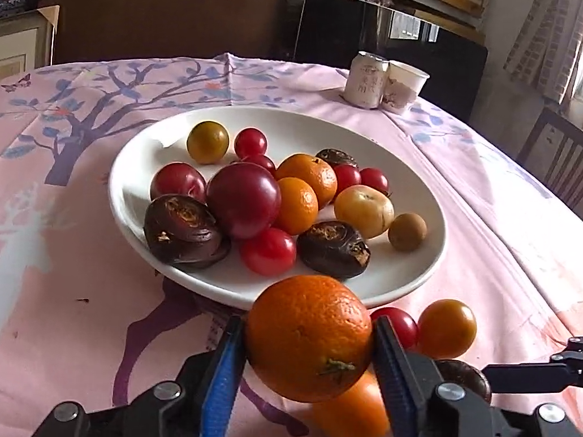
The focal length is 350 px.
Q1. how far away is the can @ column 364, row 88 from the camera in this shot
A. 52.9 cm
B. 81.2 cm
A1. A. 52.9 cm

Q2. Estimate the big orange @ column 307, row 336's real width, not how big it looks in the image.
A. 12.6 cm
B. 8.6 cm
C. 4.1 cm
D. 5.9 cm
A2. C. 4.1 cm

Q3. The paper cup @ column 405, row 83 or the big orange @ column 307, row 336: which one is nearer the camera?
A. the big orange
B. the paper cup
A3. A. the big orange

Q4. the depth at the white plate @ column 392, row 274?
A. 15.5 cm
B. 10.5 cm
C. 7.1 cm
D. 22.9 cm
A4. D. 22.9 cm

